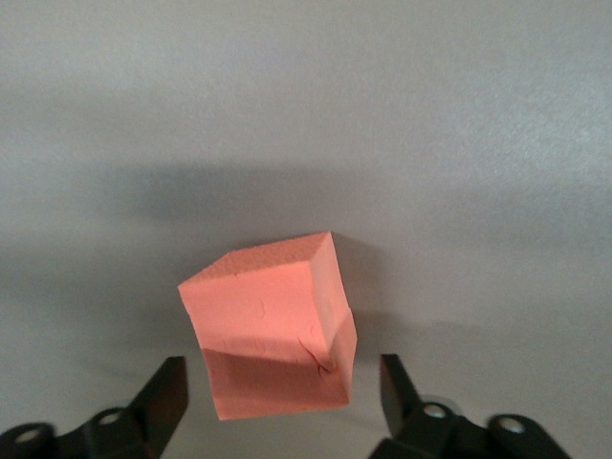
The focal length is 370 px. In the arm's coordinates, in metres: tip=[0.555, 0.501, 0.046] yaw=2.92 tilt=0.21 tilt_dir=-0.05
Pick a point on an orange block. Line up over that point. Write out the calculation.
Orange block: at (273, 326)
Where the gripper would land: (284, 365)
Error right in the picture: about 0.001 m
Error up in the picture: about 0.025 m
Picture right, in the arm's axes = (cos(yaw), sin(yaw)) = (cos(2.92), sin(2.92)) = (-0.976, 0.220)
Picture up, in the arm's axes = (-sin(yaw), cos(yaw)) = (-0.220, -0.976)
Move = error right * picture right + error up * picture up = 0.001 * (-0.976, 0.220) + 0.025 * (-0.220, -0.976) = (-0.006, -0.024) m
Goal = tip + move = (0.555, 0.501) + (-0.006, -0.024) = (0.549, 0.477) m
Length of the move = sqrt((-0.006)^2 + (-0.024)^2) = 0.025 m
Lined up to begin with (within 0.02 m)? 0.025 >= 0.02, so no
